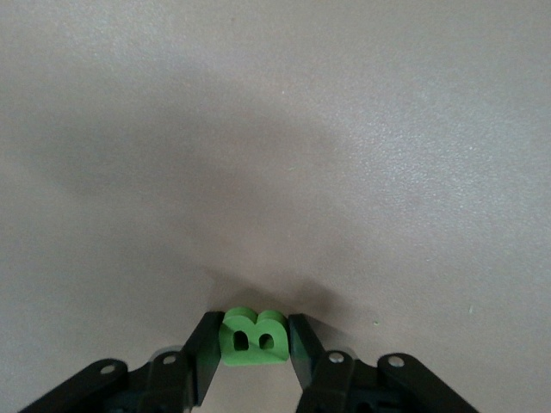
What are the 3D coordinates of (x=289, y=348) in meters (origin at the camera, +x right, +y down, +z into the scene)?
(0.005, 0.063, 0.149)

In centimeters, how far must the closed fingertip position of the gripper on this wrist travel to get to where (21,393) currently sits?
12.4

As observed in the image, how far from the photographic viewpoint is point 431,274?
146mm

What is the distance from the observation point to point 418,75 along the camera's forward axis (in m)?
0.131

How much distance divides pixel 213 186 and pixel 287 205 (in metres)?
0.033

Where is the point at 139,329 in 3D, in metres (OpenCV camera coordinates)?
(-0.066, 0.058, 0.158)

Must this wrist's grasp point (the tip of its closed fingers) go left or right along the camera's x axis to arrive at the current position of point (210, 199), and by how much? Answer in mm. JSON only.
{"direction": "left", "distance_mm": 18}

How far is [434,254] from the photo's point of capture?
5.67 inches

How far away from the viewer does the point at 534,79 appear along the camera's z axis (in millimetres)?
130

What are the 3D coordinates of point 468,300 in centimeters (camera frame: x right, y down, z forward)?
(8.5, 4.1, 14.7)

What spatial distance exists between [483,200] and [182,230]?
0.425 ft

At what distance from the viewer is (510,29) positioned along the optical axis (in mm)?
127

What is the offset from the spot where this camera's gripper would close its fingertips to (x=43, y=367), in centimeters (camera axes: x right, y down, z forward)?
(-10.6, 2.0, 0.1)

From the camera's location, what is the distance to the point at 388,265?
146mm

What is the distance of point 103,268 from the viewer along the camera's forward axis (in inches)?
6.01

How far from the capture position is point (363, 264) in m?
0.146

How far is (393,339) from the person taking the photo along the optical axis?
0.152m

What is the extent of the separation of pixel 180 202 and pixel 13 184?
76 millimetres

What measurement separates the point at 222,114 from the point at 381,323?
0.116 m

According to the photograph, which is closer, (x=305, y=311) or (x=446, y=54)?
(x=446, y=54)

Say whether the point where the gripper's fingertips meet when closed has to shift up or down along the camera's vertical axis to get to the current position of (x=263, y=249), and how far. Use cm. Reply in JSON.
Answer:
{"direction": "up", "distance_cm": 4.2}

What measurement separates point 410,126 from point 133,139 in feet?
0.378

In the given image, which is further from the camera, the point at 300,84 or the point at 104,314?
the point at 104,314

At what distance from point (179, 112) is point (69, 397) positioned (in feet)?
0.347
